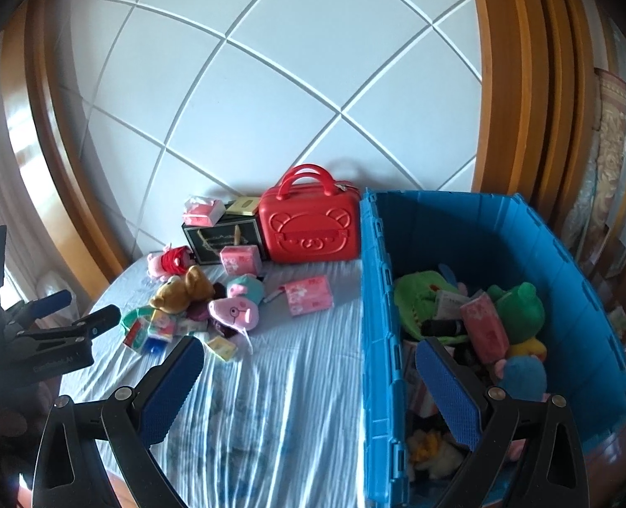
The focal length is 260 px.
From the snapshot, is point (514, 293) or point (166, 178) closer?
point (514, 293)

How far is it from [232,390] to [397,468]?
0.47m

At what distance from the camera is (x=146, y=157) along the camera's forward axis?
2.492 ft

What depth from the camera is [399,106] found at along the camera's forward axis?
2.127ft

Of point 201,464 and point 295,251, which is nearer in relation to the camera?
point 201,464

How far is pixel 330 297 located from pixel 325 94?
577 mm

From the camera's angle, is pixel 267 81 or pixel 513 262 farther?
pixel 267 81

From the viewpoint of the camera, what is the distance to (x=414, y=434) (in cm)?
35.0

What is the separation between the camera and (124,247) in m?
1.00

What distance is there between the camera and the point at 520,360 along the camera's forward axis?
283mm

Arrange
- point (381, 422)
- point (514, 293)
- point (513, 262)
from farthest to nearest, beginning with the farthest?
point (513, 262), point (514, 293), point (381, 422)

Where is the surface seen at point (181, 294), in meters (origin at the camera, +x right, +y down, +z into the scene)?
(-0.377, 0.113, 0.668)

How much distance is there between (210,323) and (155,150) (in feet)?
2.09

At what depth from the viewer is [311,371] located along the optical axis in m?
0.55

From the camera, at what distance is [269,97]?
65.5 centimetres

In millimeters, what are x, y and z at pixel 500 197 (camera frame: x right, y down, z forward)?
(467, -144, 507)

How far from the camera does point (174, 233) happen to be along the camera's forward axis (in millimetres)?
975

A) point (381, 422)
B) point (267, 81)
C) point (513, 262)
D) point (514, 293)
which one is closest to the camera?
point (381, 422)

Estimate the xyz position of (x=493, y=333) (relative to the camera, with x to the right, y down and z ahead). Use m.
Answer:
(0.304, 0.132, 0.341)

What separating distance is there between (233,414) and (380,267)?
44.9 centimetres

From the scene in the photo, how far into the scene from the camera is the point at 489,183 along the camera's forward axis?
658 millimetres

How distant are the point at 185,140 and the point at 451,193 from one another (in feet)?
2.67

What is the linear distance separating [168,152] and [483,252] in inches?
41.10
